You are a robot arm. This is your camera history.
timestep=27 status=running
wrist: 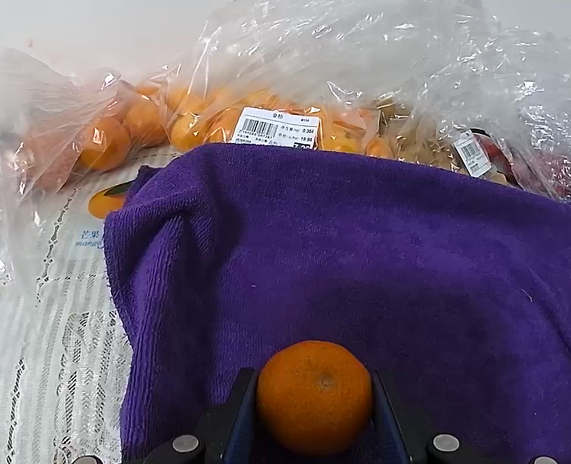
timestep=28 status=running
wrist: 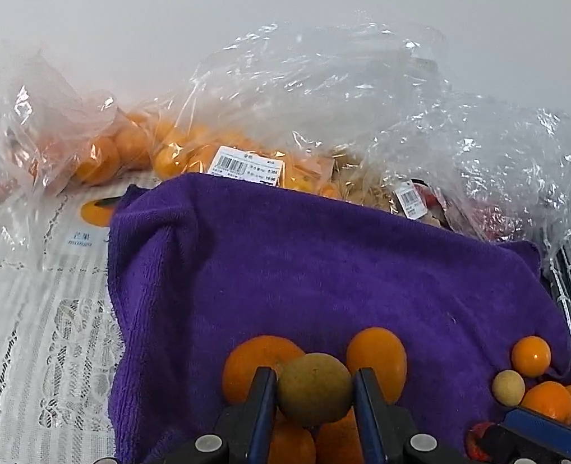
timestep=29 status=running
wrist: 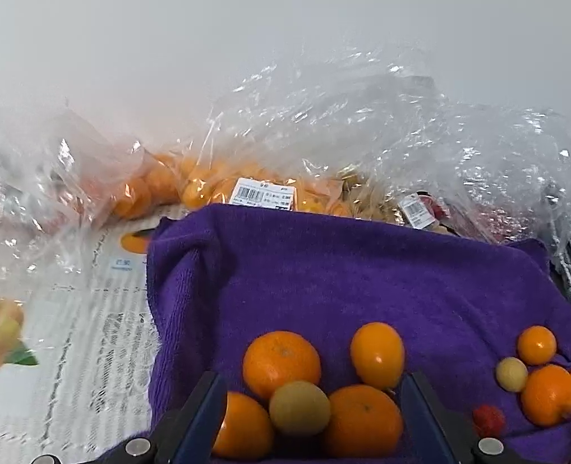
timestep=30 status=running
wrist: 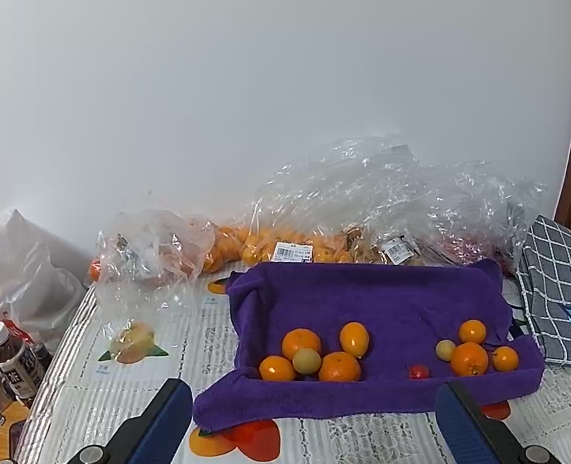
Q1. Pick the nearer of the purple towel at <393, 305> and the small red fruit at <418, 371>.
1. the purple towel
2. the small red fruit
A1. 2

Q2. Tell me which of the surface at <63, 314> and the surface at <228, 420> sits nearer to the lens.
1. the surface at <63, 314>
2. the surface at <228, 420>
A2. 2

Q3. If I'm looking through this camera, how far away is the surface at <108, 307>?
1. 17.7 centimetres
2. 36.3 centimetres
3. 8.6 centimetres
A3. 2

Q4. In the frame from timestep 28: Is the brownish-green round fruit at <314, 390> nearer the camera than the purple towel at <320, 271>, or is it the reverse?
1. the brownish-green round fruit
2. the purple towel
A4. 1

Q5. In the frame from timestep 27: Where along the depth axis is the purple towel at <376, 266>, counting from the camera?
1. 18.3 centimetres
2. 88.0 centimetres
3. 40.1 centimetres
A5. 1

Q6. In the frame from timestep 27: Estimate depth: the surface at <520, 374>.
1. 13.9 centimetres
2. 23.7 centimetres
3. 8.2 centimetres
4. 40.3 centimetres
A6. 1

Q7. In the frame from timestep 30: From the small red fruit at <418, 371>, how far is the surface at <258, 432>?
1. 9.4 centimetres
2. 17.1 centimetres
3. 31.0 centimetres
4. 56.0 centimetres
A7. 2

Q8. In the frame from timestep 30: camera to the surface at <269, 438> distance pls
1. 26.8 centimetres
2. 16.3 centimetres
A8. 1

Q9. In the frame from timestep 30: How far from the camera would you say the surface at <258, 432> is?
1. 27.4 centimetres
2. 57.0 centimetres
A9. 1

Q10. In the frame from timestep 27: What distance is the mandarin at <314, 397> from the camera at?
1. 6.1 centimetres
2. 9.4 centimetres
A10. 2

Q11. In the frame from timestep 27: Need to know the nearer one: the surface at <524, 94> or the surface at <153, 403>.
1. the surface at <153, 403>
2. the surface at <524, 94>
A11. 1

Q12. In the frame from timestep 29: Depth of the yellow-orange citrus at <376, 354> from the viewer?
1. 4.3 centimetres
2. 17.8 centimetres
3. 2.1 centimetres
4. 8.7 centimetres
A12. 2

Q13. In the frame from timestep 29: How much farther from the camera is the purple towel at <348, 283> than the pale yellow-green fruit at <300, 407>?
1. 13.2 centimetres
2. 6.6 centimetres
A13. 1

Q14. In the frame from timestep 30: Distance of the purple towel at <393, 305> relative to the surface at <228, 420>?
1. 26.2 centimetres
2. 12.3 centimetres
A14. 1

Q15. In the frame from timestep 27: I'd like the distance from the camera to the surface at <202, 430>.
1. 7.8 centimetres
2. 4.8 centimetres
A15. 1

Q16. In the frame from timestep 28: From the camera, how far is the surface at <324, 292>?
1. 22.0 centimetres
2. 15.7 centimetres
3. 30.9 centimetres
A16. 1

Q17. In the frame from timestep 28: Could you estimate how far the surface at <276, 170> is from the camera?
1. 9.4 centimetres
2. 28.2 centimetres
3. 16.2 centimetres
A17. 2

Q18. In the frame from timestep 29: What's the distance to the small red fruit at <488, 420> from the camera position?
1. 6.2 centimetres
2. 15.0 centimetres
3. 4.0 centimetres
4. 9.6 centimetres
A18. 2

